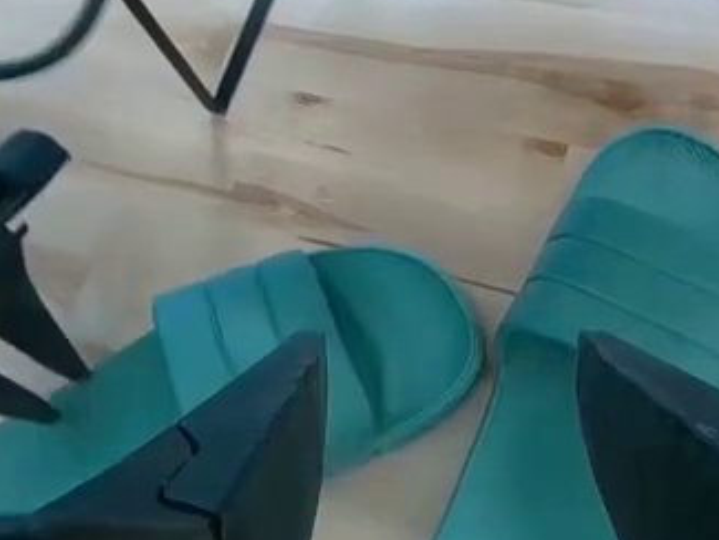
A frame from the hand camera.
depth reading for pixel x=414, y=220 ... 38.3 centimeters.
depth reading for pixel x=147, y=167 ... 44.1 centimeters.
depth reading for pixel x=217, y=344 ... 32.7 centimeters.
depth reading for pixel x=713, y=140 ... 35.4 centimeters.
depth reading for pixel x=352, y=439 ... 32.3 centimeters.
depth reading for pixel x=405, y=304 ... 34.1 centimeters.
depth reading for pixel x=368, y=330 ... 34.1 centimeters.
